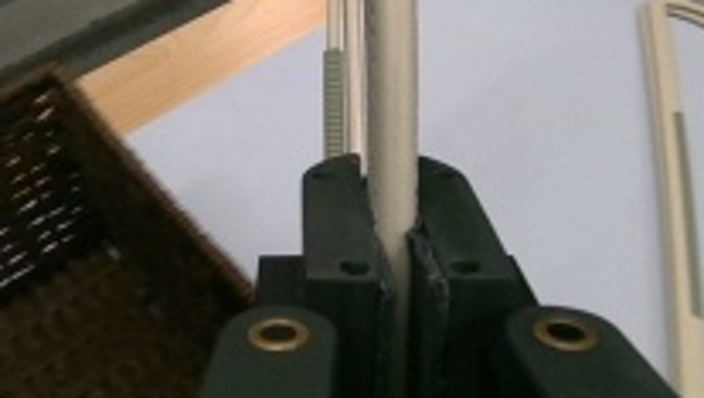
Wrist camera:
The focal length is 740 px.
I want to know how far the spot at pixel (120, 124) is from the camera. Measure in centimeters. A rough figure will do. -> 49 centimeters
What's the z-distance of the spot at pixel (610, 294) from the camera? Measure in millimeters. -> 389 millimeters
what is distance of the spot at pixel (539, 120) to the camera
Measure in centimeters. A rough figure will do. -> 47 centimeters
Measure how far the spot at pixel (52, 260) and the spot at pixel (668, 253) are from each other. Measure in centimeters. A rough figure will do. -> 33 centimeters
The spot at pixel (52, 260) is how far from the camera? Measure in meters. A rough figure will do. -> 0.38 meters
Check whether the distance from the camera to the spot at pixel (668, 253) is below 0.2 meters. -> nope
